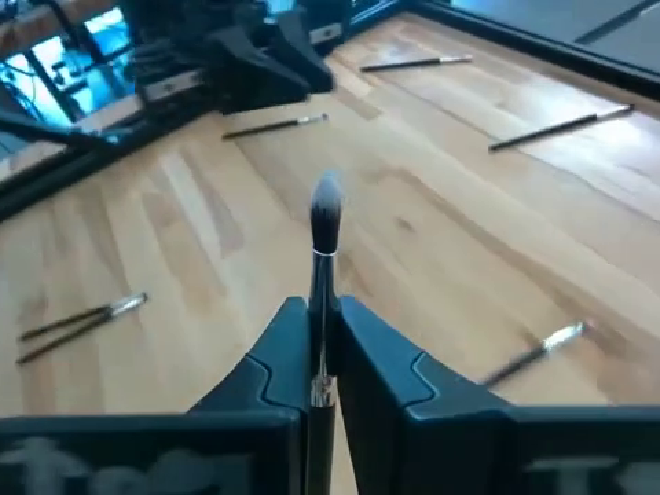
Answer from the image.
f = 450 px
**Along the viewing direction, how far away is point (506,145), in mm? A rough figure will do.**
469

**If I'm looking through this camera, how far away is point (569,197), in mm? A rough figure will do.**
410

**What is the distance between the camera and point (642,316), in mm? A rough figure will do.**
330

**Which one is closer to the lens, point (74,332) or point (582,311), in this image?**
point (582,311)

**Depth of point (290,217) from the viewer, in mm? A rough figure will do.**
464

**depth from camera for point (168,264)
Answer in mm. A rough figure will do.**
456

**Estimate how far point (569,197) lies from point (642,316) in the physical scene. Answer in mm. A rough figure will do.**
122

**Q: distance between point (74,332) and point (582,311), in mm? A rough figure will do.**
442

